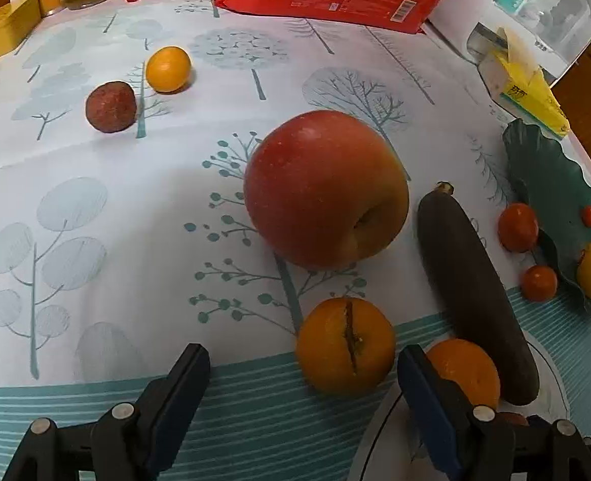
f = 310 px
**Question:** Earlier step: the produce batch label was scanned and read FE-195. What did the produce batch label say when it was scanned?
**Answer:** It read FE-195.

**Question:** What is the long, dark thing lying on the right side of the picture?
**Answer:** It looks like a long, dark eggplant.

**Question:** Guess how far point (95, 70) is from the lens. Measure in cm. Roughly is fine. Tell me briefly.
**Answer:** Maybe 19 cm.

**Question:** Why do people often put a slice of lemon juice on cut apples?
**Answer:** Lemon juice slows the browning of the cut surfaces.

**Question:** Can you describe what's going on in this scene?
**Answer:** A black gripper reaches over a table covered with a pale cloth printed with trees and plants. Various round fruit-like items and a long dark vegetable are spread around, with a plate at the lower right and a dark green dish at the right edge. A red package lies at the top of the view.

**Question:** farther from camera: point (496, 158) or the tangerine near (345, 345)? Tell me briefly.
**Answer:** Point (496, 158), by depth.

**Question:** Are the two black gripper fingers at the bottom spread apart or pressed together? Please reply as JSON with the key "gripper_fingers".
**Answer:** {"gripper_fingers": "spread apart"}

